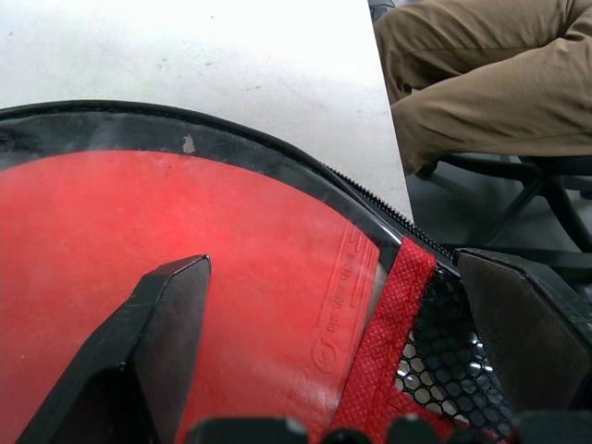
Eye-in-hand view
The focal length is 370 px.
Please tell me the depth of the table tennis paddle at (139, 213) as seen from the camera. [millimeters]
121 millimeters.
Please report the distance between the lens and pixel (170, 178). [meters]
0.129 meters.
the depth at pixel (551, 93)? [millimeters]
485 millimeters.
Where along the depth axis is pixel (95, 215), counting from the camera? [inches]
4.7 inches.
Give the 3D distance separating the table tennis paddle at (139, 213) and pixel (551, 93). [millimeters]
564 millimeters.
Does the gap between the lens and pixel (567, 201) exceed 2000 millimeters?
Nope.
